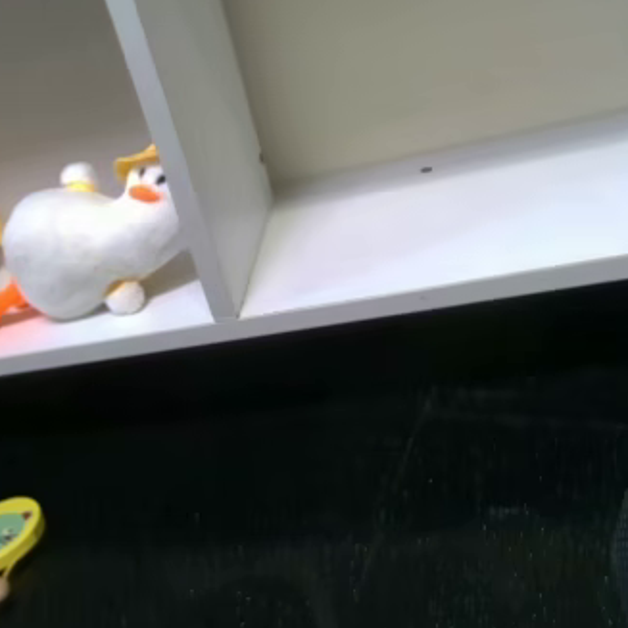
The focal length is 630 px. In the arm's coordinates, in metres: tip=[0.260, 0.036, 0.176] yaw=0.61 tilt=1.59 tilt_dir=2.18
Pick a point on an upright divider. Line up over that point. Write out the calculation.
Upright divider: at (191, 129)
Going straight down, the gripper lands: below the image
Gap right in the image ≈ -0.027 m
Gap up in the image ≈ 0.231 m
Image right, in the arm's axes = (cos(yaw), sin(yaw)) = (cos(0.61), sin(0.61)) = (0.820, 0.573)
Image up, in the arm's axes = (-sin(yaw), cos(yaw)) = (-0.573, 0.820)
Move = gap right * image right + gap up * image up = -0.027 * (0.820, 0.573) + 0.231 * (-0.573, 0.820) = (-0.155, 0.174) m
Target = tip + move = (0.260, 0.036) + (-0.155, 0.174) = (0.105, 0.210) m
Length of the move = sqrt((-0.155)^2 + 0.174^2) = 0.233 m
Lined up already (within 0.02 m)? 0.233 >= 0.02, so no
